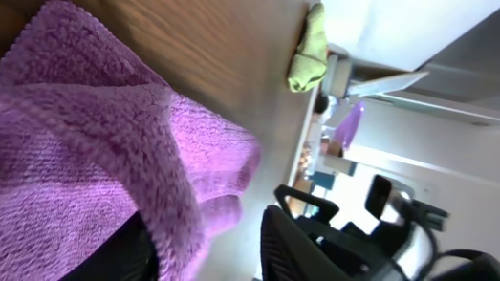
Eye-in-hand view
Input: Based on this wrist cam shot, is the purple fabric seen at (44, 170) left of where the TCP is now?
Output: yes
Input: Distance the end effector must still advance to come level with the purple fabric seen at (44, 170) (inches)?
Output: 0.7
